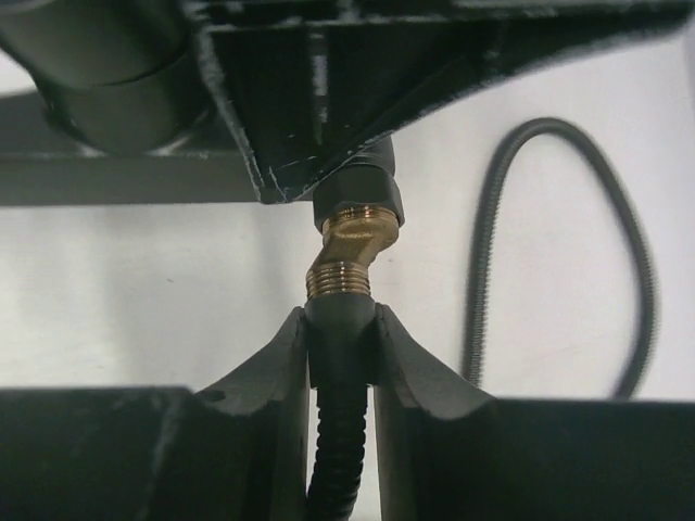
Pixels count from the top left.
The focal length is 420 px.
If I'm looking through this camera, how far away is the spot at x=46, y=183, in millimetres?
138 millimetres.
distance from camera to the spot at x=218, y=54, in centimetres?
8.3 centimetres.
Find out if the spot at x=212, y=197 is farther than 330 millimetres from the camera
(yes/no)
No.
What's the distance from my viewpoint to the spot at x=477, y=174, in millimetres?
325 millimetres.
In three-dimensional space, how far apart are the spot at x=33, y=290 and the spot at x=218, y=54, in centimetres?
18.7 centimetres.
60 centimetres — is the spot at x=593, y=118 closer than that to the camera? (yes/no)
Yes.
